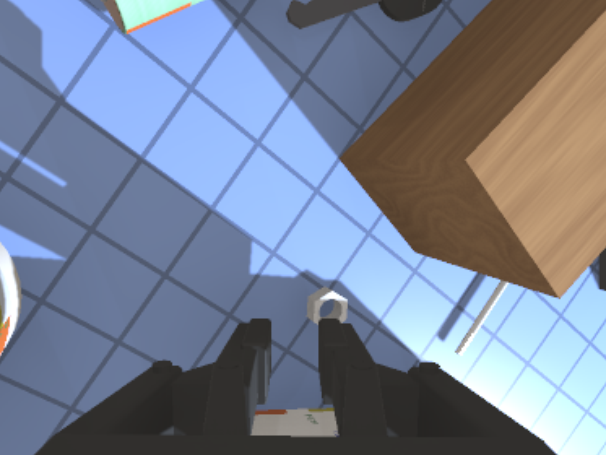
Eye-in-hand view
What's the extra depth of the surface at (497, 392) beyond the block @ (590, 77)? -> 94mm
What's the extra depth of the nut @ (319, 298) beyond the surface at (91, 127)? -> 27mm
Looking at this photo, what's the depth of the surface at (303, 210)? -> 168mm
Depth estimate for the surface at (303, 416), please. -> 171mm
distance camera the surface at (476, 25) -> 174mm
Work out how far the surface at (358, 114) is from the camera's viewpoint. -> 170mm
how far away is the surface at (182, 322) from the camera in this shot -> 157mm
